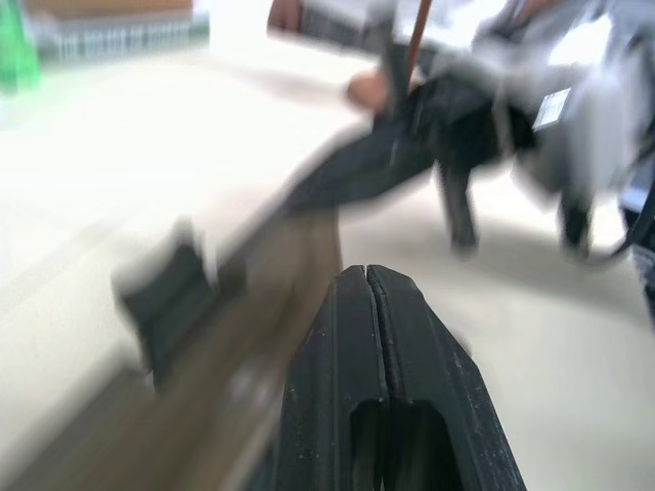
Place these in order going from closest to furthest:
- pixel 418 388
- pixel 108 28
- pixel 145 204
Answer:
pixel 418 388 < pixel 145 204 < pixel 108 28

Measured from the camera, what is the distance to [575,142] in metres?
0.136

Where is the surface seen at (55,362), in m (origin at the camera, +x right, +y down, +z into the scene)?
(-0.138, 0.058, 0.204)

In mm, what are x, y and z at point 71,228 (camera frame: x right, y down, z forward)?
(-180, -15, 281)

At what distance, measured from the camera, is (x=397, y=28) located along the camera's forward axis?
0.587 ft

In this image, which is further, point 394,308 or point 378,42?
point 378,42

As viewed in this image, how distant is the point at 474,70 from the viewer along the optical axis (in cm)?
16.9

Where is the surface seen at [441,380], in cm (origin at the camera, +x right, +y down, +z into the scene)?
(1.7, 2.0, 6.0)

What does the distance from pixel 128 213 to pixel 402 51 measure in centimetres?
22.7

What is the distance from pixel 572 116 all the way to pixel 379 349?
116 millimetres

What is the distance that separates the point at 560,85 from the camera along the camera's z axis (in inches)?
5.47

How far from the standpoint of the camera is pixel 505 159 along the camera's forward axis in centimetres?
17.6

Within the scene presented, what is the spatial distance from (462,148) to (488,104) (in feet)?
0.066

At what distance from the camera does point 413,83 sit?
0.608 feet

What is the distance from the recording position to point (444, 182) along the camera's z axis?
0.180 m

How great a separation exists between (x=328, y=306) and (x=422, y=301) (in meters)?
0.018

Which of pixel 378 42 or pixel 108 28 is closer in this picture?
pixel 378 42

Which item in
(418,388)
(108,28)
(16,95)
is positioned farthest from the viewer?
(108,28)

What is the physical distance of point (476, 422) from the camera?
56 mm

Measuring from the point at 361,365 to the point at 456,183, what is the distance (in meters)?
0.136

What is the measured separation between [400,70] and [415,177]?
49 millimetres

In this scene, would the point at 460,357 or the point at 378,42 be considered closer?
the point at 460,357

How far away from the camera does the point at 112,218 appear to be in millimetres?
294
